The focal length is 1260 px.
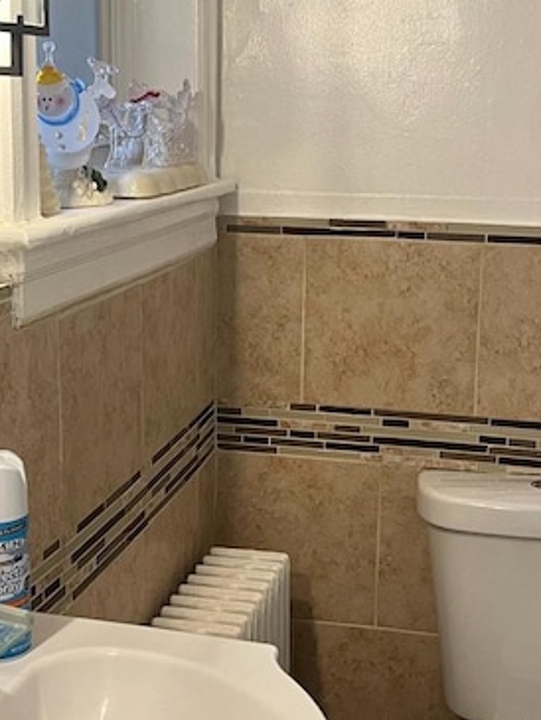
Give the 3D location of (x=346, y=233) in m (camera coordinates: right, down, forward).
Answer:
(0.13, -0.21, 2.13)

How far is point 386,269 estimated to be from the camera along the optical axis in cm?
212

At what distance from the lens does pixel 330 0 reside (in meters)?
2.06

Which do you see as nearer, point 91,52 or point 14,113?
point 14,113

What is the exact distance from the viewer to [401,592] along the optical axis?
2243mm

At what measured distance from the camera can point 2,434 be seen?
1373mm

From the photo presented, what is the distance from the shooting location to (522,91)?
6.63 ft

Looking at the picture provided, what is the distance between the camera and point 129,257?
5.67 ft

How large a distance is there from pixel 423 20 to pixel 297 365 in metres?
0.62

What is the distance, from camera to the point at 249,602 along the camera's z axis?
1942 mm

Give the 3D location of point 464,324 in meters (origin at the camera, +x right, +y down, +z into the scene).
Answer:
(0.33, -0.06, 2.11)

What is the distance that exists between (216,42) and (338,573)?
0.95 metres

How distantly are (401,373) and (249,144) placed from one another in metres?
0.47

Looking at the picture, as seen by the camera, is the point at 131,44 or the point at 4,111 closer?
the point at 4,111

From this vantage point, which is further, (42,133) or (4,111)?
(42,133)

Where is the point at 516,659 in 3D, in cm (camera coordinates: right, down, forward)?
(38, 47, 201)

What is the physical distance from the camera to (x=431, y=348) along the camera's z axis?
2.14m

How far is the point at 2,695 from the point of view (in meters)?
1.17

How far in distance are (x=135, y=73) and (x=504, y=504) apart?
93 cm

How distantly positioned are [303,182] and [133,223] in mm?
523

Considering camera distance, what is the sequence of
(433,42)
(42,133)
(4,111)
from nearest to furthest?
(4,111), (42,133), (433,42)

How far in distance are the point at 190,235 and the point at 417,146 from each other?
1.35 ft

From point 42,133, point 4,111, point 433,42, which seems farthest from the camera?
point 433,42
